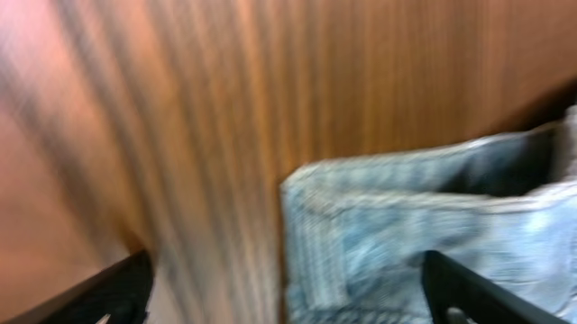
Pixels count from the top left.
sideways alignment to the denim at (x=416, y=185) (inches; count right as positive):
2
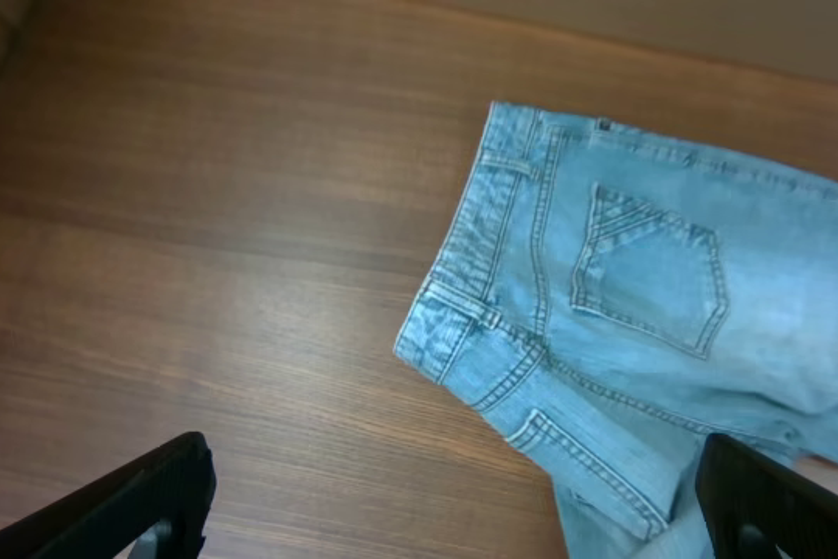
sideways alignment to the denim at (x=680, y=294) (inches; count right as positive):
7
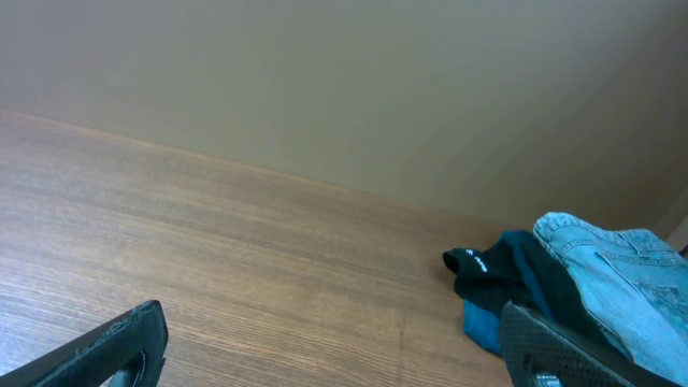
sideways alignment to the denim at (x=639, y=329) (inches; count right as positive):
10
